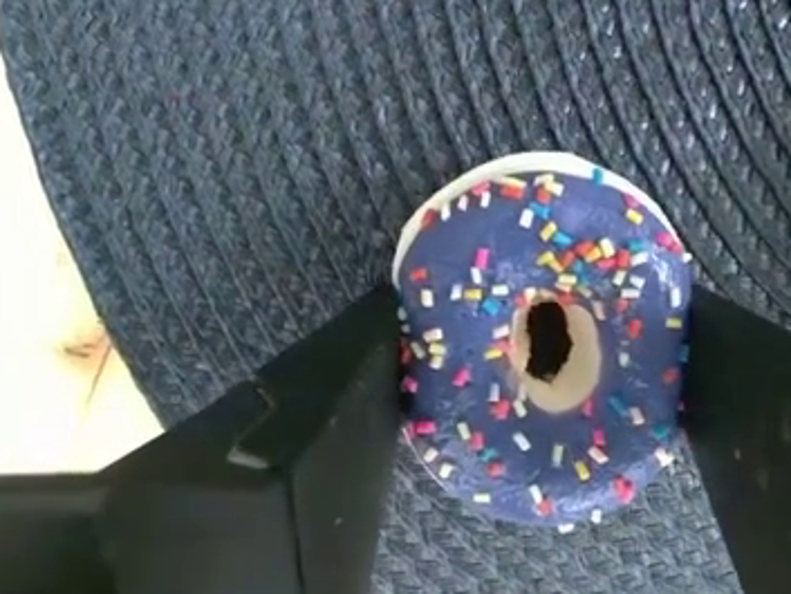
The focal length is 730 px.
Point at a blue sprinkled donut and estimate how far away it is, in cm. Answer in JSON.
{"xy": [543, 261], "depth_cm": 9.5}
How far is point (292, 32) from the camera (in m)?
0.11
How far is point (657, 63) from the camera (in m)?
0.11
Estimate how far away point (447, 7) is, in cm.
10.9
